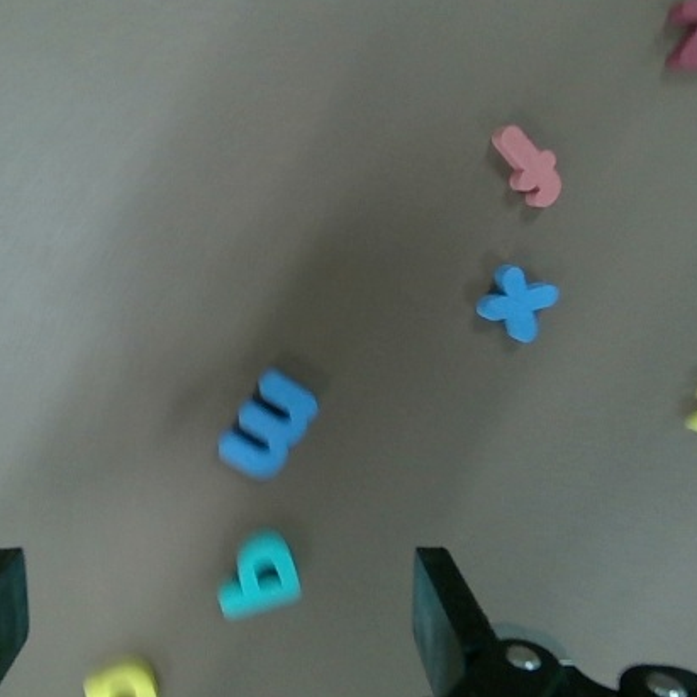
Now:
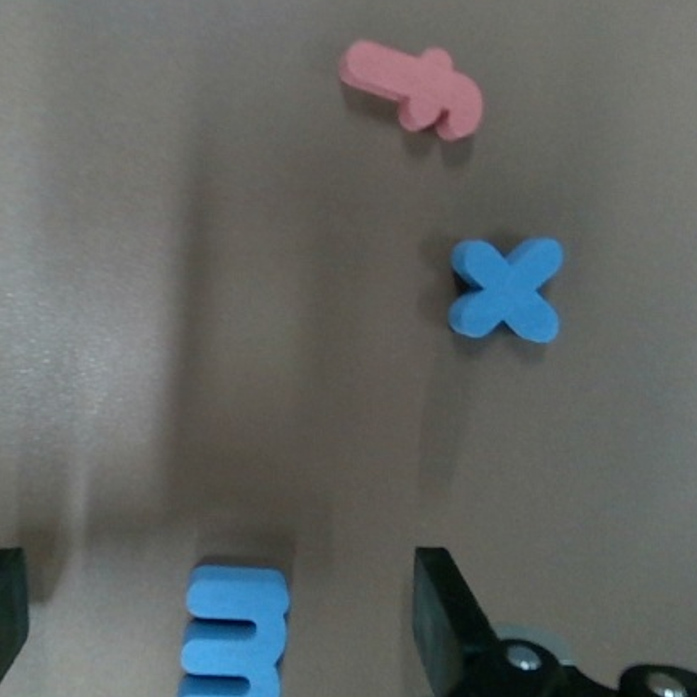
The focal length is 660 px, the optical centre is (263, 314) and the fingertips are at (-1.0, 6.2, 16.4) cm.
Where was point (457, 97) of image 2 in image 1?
[547, 183]
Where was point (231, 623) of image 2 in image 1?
[275, 410]
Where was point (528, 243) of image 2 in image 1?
[542, 283]
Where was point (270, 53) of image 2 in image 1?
[462, 103]
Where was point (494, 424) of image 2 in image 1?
[470, 374]
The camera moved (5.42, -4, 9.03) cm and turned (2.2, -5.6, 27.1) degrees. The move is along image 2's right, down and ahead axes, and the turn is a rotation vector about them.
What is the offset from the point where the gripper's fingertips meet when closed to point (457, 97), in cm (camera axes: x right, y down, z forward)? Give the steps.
Match in image 1: (547, 183)
Lens distortion: small
Without the rotation = (547, 183) rotated by (-2.2, 5.6, -27.1) degrees = (531, 70)
Disparity in x = 531 - 457 = 74 px
Pixels from centre = 531 - 263 = 268 px
Depth = (focal length * move right - pixels from centre * move ahead) / disparity = (660 * 5.42 - 268 * 9.03) / 74 = (3577.2 - 2420.04) / 74 = 1157.16 / 74 = 15.6 cm
Right of the camera = (x - centre x) * depth / focal length = (457 - 263) * 15.6 / 660 = 4.6 cm
Down from the camera = (y - centre y) * depth / focal length = (97 - 314) * 15.6 / 660 = -5.1 cm
From the fingertips = (right, down, depth) - fingertips = (4.6, -5.1, 15.6) - (-1.0, 6.2, 16.4) = (5.6, -11.3, -0.8) cm
Between the fingers? no
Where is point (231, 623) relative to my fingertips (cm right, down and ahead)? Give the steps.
Match in image 1: (275, 410)
Lens distortion: small
Without the rotation = (275, 410) rotated by (-2.2, 5.6, -27.1) degrees = (387, 405)
Disparity in y = 405 - 623 = -218 px
Pixels from centre = 405 - 314 = 91 px
Depth = (focal length * move down - pixels from centre * move ahead) / disparity = (660 * (-4) - 91 * 9.03) / (-218) = (-2640 - 821.73) / (-218) = -3461.73 / (-218) = 15.9 cm
Right of the camera = (x - centre x) * depth / focal length = (231 - 263) * 15.9 / 660 = -0.8 cm
Down from the camera = (y - centre y) * depth / focal length = (623 - 314) * 15.9 / 660 = 7.4 cm
From the fingertips = (right, down, depth) - fingertips = (-0.8, 7.4, 15.9) - (-1.0, 6.2, 16.4) = (0.2, 1.2, -0.5) cm
Between the fingers? maybe
